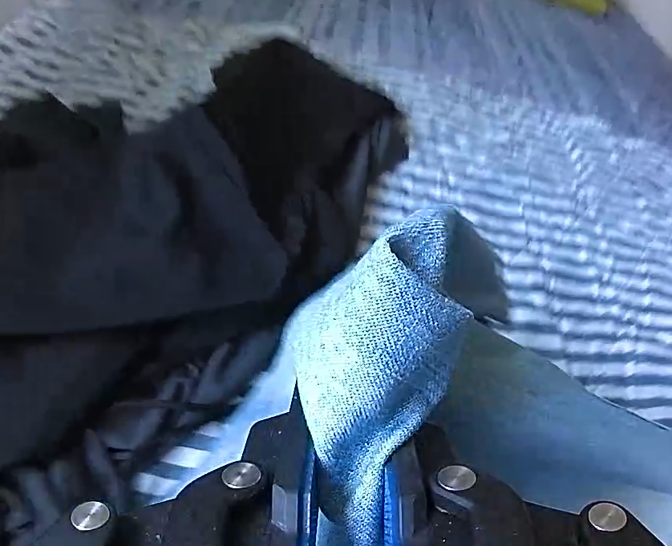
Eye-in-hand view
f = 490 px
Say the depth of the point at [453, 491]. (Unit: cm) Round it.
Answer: 8 centimeters
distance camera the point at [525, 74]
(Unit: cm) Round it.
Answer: 71 centimeters
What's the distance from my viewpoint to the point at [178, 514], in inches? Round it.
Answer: 3 inches
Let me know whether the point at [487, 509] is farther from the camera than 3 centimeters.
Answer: yes
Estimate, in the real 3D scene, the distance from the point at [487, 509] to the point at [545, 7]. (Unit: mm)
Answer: 1269 millimeters
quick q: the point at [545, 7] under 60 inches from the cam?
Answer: yes
